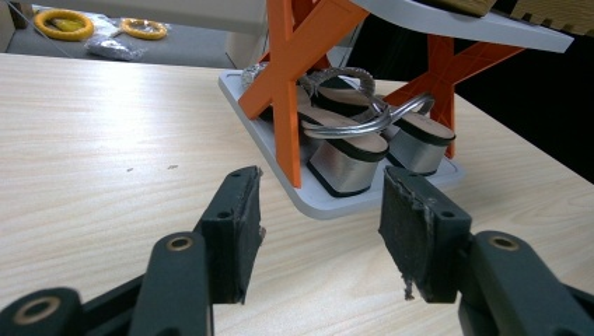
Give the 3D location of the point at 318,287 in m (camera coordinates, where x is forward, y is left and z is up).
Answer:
(0.210, -0.015, -0.083)

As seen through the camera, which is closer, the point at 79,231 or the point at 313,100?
the point at 79,231

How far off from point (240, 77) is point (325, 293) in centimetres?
30.4

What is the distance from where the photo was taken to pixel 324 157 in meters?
0.278

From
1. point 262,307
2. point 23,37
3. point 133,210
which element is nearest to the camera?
point 262,307

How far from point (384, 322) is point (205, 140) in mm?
221

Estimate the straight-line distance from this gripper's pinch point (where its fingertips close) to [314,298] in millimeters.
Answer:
121

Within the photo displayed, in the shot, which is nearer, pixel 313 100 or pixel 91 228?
pixel 91 228

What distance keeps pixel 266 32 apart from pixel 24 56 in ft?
4.549

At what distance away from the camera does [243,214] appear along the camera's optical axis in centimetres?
7.7

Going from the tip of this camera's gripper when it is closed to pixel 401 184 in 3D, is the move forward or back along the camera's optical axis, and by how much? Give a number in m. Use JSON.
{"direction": "back", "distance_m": 0.024}

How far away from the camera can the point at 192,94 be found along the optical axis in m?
0.362

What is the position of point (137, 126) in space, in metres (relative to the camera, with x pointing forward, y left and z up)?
(0.289, 0.152, 0.040)

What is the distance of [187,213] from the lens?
0.744 feet

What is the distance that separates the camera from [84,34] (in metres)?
1.690

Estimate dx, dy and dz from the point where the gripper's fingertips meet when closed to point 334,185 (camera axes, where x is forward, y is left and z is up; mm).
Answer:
(159, -24, -8)

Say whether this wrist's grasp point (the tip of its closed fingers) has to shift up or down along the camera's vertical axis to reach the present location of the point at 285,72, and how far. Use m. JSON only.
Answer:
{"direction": "up", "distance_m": 0.089}

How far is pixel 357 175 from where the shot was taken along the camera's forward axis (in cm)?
26.6

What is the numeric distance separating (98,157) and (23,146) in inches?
2.04

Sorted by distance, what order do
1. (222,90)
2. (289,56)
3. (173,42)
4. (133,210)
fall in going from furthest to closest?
1. (173,42)
2. (222,90)
3. (289,56)
4. (133,210)

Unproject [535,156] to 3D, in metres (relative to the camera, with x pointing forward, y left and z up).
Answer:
(0.511, -0.405, 0.021)

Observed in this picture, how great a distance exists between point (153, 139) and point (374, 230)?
0.218 metres

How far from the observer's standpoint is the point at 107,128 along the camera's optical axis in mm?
276

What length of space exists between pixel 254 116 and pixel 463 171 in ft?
0.861

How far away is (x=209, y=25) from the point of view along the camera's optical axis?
144.9 centimetres

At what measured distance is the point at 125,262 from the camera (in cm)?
18.6

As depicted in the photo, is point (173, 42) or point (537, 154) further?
point (173, 42)
